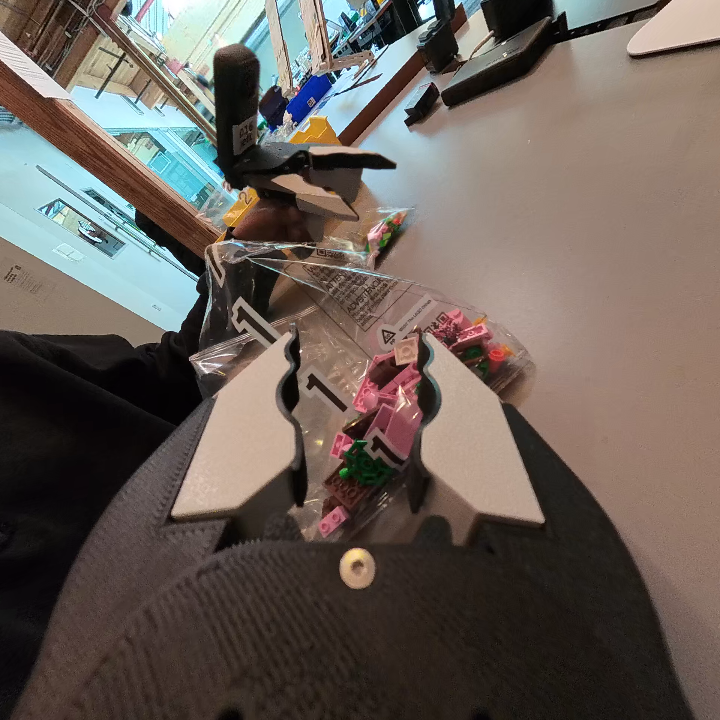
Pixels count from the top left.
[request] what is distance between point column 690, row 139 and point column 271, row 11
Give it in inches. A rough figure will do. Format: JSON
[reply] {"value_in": 102}
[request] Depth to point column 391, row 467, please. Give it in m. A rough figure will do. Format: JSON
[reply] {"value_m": 0.16}
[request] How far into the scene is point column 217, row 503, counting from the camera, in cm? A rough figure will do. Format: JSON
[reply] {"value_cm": 6}
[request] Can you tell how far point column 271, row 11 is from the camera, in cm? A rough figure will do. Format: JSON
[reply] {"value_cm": 178}
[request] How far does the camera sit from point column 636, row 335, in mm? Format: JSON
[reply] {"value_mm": 140}
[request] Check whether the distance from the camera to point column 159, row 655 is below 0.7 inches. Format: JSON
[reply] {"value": false}
